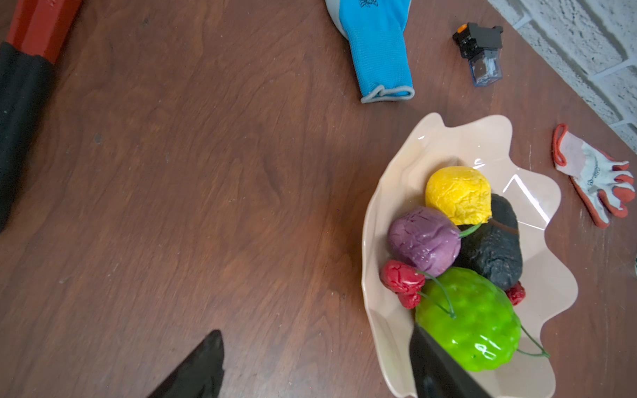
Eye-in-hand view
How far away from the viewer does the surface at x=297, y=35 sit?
23.2 cm, roughly.
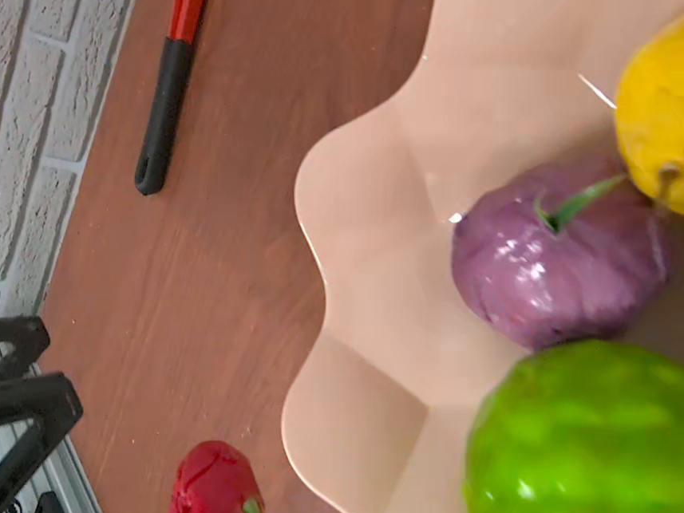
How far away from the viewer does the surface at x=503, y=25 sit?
19.1 cm, roughly.
